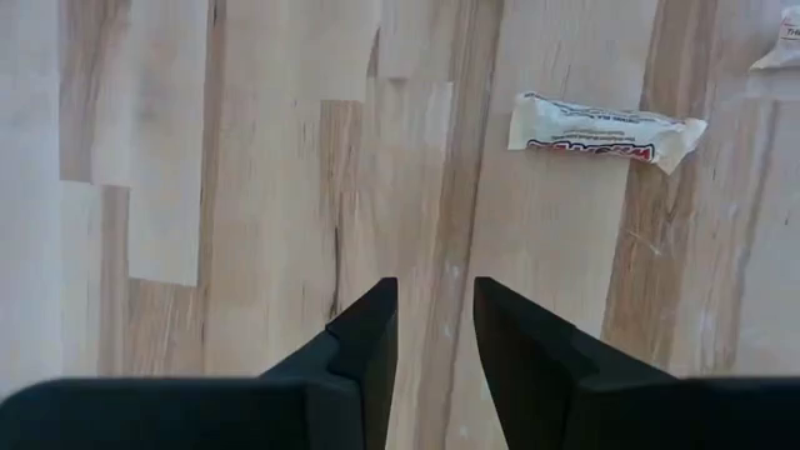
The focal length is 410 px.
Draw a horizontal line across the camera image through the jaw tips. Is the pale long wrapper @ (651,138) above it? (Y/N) Y
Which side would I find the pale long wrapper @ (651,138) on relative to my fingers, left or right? Right
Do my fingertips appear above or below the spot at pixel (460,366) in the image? Above
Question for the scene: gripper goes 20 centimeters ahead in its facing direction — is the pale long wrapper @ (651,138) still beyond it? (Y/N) N
